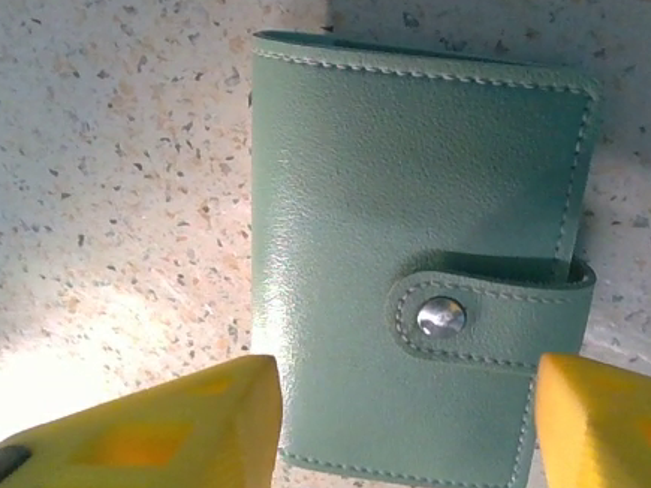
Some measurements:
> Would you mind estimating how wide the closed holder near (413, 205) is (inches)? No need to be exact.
3
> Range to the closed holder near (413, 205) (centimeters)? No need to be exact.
12
